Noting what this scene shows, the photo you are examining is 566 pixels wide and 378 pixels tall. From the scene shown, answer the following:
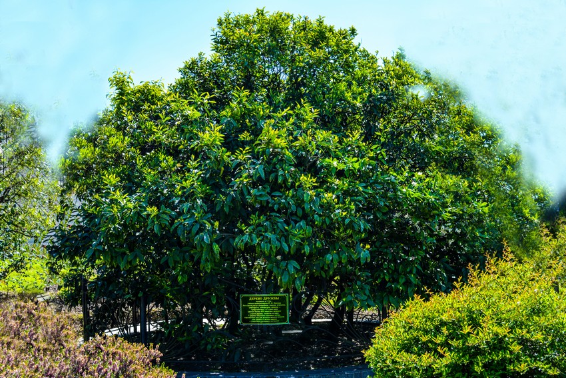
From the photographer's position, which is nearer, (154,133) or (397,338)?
(397,338)

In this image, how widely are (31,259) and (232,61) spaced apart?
5903 millimetres

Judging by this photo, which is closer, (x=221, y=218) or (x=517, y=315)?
(x=517, y=315)

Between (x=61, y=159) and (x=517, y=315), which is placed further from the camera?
(x=61, y=159)

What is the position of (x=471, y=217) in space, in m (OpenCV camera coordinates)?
(2.63, 0.39, 7.47)

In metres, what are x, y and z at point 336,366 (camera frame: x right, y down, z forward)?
(0.74, 2.45, 7.38)

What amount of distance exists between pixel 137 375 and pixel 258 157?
3299mm

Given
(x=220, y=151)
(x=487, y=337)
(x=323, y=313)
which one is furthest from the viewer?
(x=323, y=313)

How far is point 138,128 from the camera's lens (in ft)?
24.9

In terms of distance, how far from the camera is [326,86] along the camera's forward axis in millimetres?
7934

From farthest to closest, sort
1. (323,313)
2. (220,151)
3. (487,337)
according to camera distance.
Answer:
1. (323,313)
2. (220,151)
3. (487,337)

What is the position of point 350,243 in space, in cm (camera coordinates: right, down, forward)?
(86, 70, 680)

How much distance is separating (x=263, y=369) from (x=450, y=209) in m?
3.28

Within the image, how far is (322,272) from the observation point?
657cm

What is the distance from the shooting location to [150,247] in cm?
696

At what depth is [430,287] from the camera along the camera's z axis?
7422 mm

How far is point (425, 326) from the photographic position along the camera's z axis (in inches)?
185

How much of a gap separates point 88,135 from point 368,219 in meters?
4.34

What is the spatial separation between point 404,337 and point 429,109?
431 centimetres

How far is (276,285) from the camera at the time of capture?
724 centimetres

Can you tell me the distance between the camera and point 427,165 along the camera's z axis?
8086 mm

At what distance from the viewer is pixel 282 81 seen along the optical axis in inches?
321

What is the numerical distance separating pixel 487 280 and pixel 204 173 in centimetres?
353
